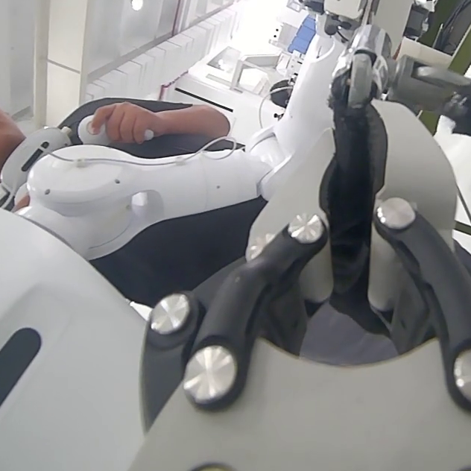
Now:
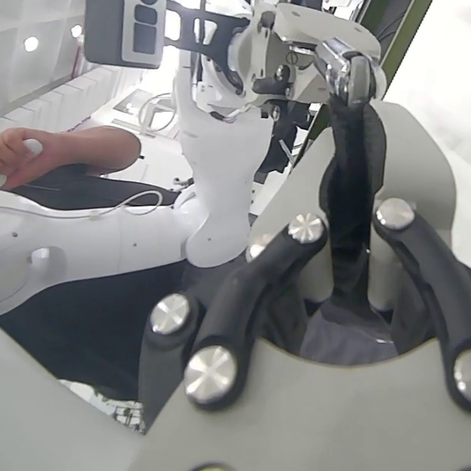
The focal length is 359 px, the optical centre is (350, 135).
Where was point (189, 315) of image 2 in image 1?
on the gripper
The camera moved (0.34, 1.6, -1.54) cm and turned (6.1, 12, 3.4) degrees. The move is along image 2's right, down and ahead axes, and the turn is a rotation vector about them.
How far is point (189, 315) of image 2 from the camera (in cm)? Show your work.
Same point in image 1: it moves with the camera, so can't triangulate
Estimated depth ≈ 7.0 cm
